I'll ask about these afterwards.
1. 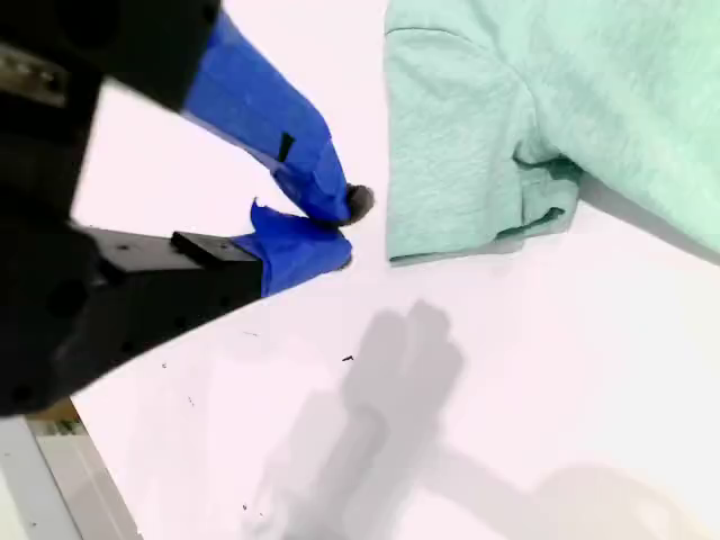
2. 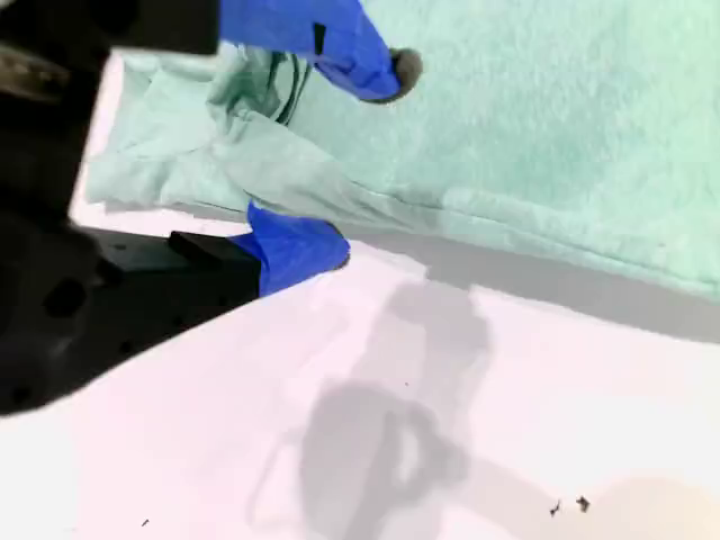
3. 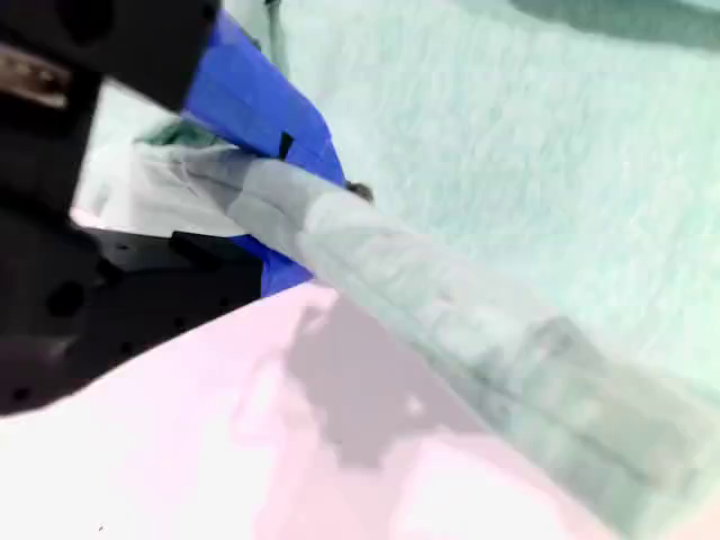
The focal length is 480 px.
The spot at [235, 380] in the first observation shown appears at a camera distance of 22.9 centimeters.
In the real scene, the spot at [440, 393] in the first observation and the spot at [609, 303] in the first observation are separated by 6.5 centimeters, point to point.
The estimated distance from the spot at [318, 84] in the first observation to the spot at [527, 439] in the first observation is 21.8 centimeters.
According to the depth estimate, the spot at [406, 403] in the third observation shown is 15.0 centimeters from the camera.
